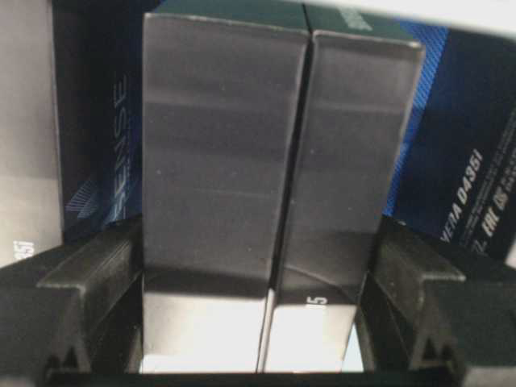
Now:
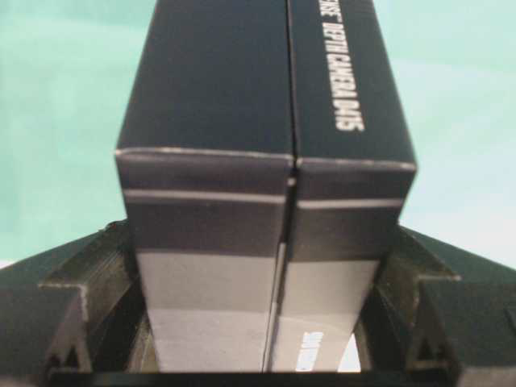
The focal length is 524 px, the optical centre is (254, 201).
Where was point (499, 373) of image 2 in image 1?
on the gripper
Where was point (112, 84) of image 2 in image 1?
out of view
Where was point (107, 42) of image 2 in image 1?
out of view
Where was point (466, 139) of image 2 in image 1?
out of view
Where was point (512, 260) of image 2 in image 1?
out of view
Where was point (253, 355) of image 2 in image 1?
out of view
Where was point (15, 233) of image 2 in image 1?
out of view
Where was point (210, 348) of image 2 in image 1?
out of view
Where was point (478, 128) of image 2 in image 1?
out of view
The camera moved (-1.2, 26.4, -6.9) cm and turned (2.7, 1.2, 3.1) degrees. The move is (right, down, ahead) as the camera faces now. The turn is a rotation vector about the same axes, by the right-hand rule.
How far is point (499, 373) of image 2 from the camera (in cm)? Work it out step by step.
Match in image 1: it moves with the camera, so can't triangulate
Depth ≈ 7.8 cm
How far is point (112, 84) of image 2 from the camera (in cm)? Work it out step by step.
Match in image 1: out of view, so can't triangulate
Depth ≈ 40.0 cm
